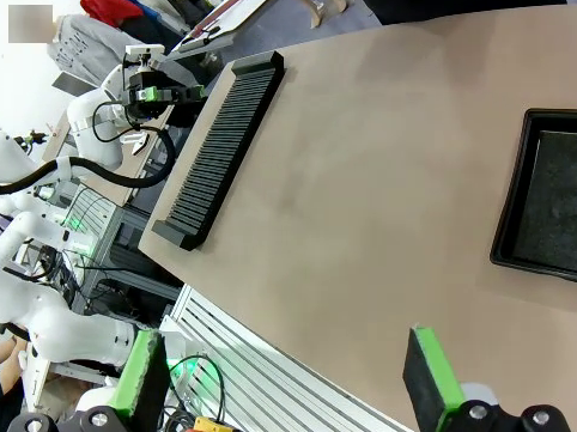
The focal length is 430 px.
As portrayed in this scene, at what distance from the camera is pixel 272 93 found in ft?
3.050

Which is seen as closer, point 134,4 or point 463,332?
point 463,332

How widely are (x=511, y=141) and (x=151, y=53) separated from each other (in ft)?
2.179

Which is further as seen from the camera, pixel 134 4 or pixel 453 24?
pixel 134 4

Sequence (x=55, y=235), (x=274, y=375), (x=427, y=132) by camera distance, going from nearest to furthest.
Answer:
(x=427, y=132)
(x=274, y=375)
(x=55, y=235)

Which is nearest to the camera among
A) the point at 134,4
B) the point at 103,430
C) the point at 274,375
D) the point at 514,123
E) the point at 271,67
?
the point at 103,430

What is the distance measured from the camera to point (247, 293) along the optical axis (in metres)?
0.725

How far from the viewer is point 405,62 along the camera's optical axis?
671mm

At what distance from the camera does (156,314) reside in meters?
2.642

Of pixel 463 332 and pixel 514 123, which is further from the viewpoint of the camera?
pixel 514 123

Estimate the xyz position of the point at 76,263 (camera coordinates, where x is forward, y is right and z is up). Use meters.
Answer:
(1.889, -1.017, -0.230)

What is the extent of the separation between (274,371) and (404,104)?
0.553 meters

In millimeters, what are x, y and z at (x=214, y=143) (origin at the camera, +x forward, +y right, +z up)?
(989, -171, 171)

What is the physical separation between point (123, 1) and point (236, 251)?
3.229 m

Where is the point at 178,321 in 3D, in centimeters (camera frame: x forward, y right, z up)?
(112.0, -29.6, -28.6)

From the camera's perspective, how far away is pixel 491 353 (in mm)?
399

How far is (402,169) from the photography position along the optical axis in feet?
1.933

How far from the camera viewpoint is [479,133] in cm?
51.6

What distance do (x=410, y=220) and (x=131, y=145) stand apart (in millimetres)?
1840

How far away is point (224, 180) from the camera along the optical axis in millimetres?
898

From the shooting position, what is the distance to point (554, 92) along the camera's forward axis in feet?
1.473

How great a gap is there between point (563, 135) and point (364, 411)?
0.502 m

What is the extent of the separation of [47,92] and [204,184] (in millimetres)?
4248
